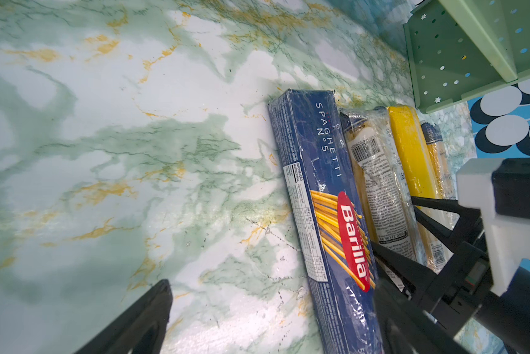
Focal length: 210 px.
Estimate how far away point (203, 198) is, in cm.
15.9
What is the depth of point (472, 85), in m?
0.328
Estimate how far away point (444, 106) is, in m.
0.356
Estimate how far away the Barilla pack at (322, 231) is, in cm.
19.1
